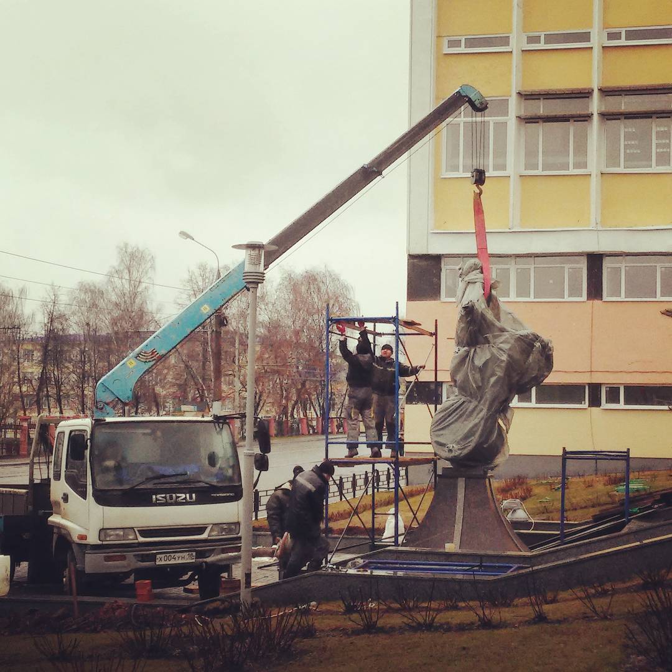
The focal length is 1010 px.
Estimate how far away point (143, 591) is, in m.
11.93
